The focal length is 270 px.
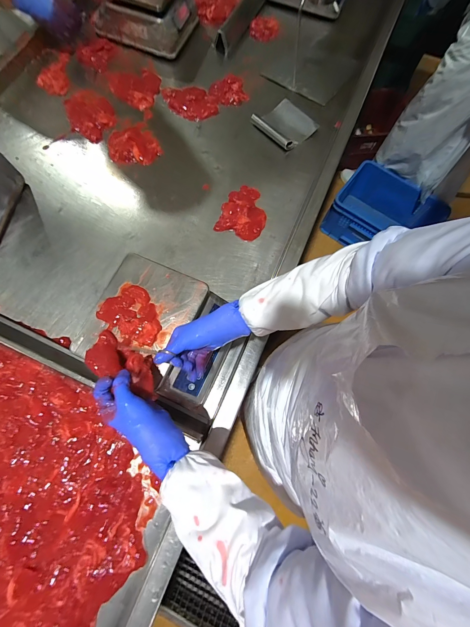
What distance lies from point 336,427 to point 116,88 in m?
1.088

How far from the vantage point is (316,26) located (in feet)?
3.277

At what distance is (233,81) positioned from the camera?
32.85 inches

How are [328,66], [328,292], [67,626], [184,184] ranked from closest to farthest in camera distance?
[328,292] < [67,626] < [184,184] < [328,66]

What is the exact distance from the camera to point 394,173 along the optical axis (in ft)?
4.676

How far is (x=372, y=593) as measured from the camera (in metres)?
0.164

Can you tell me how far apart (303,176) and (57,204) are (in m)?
0.676

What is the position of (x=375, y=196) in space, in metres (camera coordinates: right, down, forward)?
(0.794, -0.659, 1.523)

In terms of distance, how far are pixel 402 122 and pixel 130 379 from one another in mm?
1648

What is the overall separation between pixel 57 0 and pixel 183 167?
22.48 inches

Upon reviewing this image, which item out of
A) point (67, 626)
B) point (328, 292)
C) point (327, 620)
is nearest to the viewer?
point (327, 620)

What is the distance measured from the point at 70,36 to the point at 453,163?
1620mm

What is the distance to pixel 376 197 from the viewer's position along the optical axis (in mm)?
1523

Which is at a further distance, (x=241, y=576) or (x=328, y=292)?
(x=328, y=292)

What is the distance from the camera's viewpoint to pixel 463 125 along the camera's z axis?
116.3cm

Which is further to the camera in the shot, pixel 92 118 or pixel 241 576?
pixel 92 118

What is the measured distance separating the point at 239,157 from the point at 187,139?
0.566 ft

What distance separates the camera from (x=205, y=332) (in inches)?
16.89

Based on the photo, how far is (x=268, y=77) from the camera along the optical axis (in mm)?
878

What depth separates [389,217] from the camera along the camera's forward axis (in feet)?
5.057

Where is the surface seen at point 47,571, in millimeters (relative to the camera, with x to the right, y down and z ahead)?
(-327, 450, 470)

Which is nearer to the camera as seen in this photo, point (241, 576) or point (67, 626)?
point (241, 576)

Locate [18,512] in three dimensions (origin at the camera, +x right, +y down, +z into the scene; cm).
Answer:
(-39.2, 36.0, 48.8)
